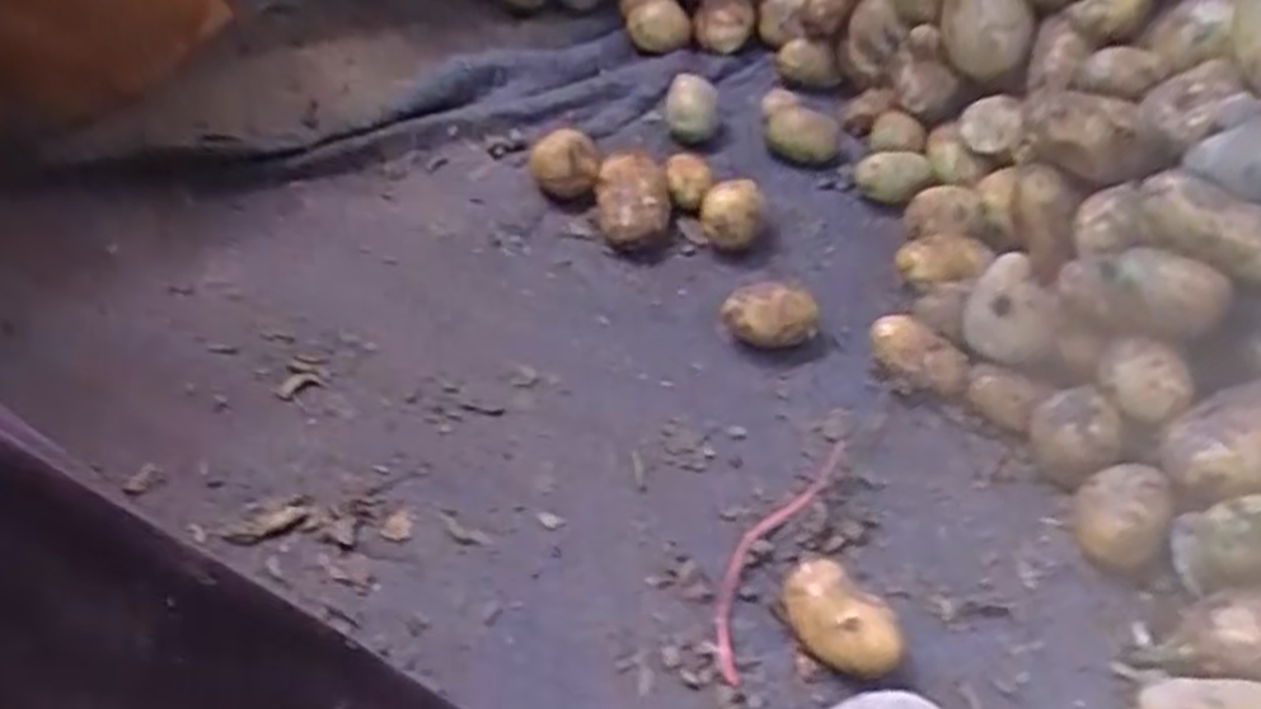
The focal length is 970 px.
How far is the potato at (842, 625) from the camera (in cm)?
54.2
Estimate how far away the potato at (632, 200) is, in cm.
75.5
